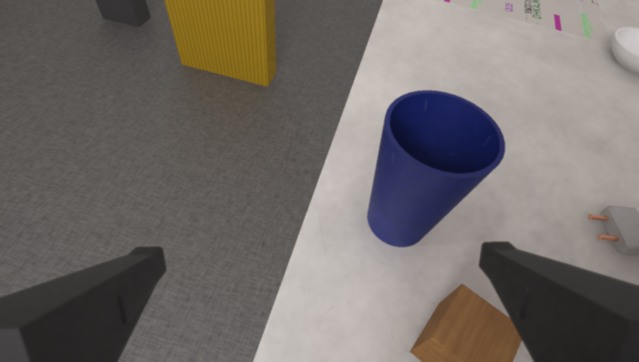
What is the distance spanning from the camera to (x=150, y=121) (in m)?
1.556

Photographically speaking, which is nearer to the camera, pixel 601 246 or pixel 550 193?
pixel 601 246

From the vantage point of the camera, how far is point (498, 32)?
477 mm

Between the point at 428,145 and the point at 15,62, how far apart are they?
222.3 cm

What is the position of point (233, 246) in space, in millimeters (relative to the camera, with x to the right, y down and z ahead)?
(-307, 235, 1233)

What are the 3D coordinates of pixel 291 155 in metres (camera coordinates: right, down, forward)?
(-0.123, -0.110, 1.507)

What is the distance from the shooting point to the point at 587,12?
1.762 ft

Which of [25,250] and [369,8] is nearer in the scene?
[25,250]

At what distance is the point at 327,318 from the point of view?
23.3 cm

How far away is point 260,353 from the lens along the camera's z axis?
8.53 inches

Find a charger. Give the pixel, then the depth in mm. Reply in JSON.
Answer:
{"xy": [620, 228], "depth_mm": 281}

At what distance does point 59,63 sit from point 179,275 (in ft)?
4.444

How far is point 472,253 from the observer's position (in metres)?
0.271

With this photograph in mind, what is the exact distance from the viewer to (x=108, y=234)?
4.006 feet

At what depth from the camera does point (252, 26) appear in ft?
4.976

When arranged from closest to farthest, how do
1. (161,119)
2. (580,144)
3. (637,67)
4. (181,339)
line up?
(580,144) → (637,67) → (181,339) → (161,119)

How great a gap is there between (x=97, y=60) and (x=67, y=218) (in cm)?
94.3

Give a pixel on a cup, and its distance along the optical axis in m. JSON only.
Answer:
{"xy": [437, 145], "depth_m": 0.246}

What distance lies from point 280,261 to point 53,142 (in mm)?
1084

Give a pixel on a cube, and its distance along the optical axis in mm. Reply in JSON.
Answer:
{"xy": [467, 332], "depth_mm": 195}
